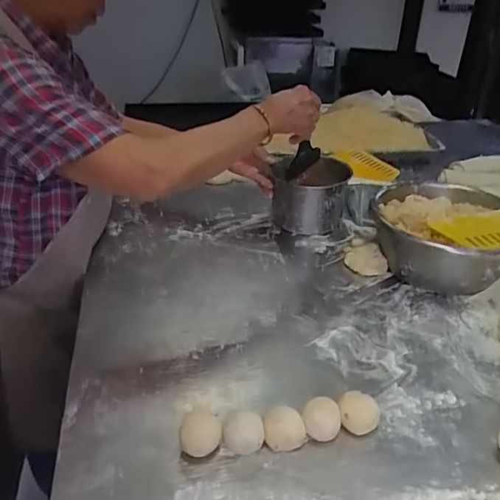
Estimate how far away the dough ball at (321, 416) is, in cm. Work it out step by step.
Opposite edges: (321, 396), (321, 442)
Real size ≈ 5.0 cm
Size in the image = 442 - 396 = 46 px
Focal length ≈ 490 px
Depth = focal length × real size / size in the image = 490 × 5.0 / 46 = 53.3 cm
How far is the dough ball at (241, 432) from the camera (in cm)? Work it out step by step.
Opposite edges: (243, 410), (243, 455)
Real size ≈ 4.7 cm
Size in the image = 455 - 410 = 45 px
Depth = focal length × real size / size in the image = 490 × 4.7 / 45 = 51.2 cm
